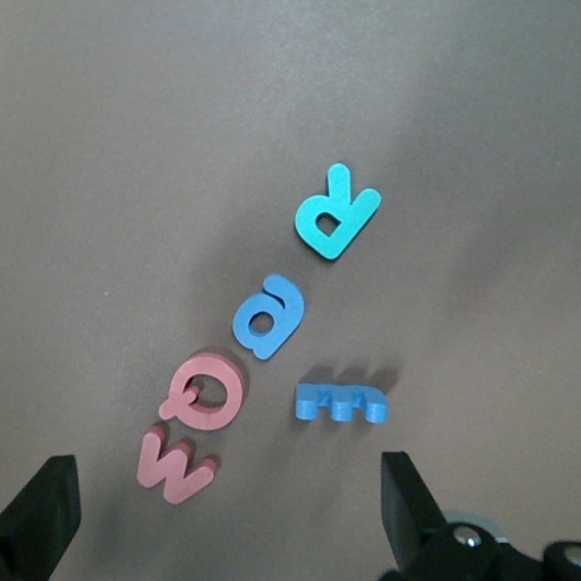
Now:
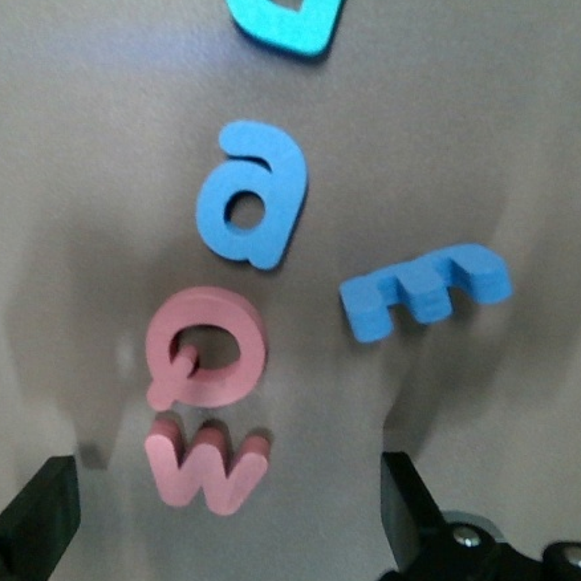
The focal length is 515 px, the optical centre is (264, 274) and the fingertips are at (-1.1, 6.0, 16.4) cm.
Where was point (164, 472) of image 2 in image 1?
[147, 460]
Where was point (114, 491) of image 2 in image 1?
[117, 467]
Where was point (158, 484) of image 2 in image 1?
[139, 467]
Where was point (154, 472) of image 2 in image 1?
[141, 458]
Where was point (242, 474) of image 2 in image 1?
[194, 479]
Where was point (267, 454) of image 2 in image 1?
[214, 472]
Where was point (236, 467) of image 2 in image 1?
[192, 473]
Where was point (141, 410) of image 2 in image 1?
[149, 415]
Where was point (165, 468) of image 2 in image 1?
[148, 457]
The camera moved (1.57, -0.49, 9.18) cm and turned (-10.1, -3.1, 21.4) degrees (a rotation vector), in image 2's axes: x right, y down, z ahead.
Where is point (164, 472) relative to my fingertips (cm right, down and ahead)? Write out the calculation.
Same point in image 1: (147, 460)
Lens distortion: small
Without the rotation = (147, 460) rotated by (10.1, 3.1, -21.4) degrees = (236, 386)
Shift in y = 386 − 472 = -86 px
Pixels from centre = 386 − 274 = 112 px
Depth = (focal length × move down − pixels from centre × move ahead) ÷ shift = (515 × (-0.49) − 112 × 9.18) ÷ (-86) = (-252.35 − 1028.16) ÷ (-86) = -1280.51 ÷ (-86) = 14.9 cm
Right of the camera = (x − centre x) × depth ÷ focal length = (164 − 264) × 14.9 ÷ 515 = -2.9 cm
Down from the camera = (y − centre y) × depth ÷ focal length = (472 − 274) × 14.9 ÷ 515 = 5.7 cm
From the fingertips = (right, down, depth) − fingertips = (-2.9, 5.7, 14.9) − (-1.1, 6.0, 16.4) = (-1.8, -0.3, -1.5) cm
Between the fingers? yes
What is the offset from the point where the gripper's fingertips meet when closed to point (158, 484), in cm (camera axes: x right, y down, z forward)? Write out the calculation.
Same point in image 1: (139, 467)
Lens distortion: small
Without the rotation = (139, 467) rotated by (10.1, 3.1, -21.4) degrees = (231, 394)
Shift in y = 394 − 484 = -90 px
Pixels from centre = 394 − 274 = 120 px
Depth = (focal length × move down − pixels from centre × move ahead) ÷ shift = (515 × (-0.49) − 120 × 9.18) ÷ (-90) = (-252.35 − 1101.6) ÷ (-90) = -1353.95 ÷ (-90) = 15.0 cm
Right of the camera = (x − centre x) × depth ÷ focal length = (158 − 264) × 15.0 ÷ 515 = -3.1 cm
Down from the camera = (y − centre y) × depth ÷ focal length = (484 − 274) × 15.0 ÷ 515 = 6.1 cm
From the fingertips = (right, down, depth) − fingertips = (-3.1, 6.1, 15.0) − (-1.1, 6.0, 16.4) = (-2.0, 0.1, -1.4) cm
Between the fingers? maybe
